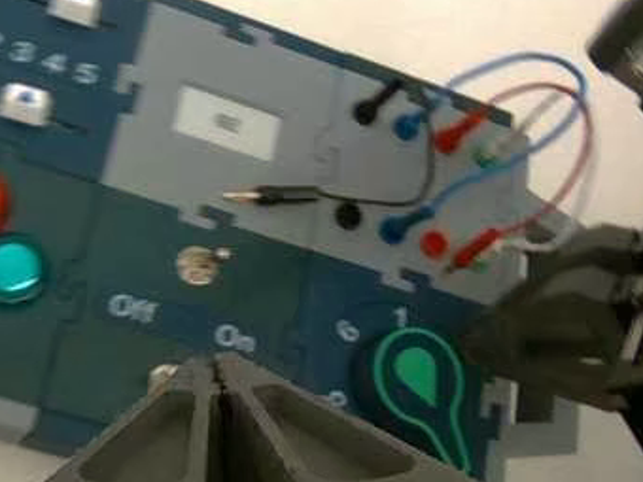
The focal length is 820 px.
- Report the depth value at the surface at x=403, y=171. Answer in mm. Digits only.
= 430
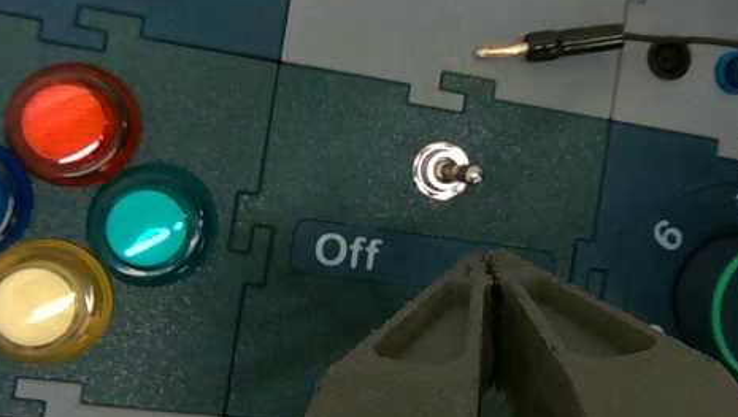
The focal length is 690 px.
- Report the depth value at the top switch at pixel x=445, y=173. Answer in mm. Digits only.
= 207
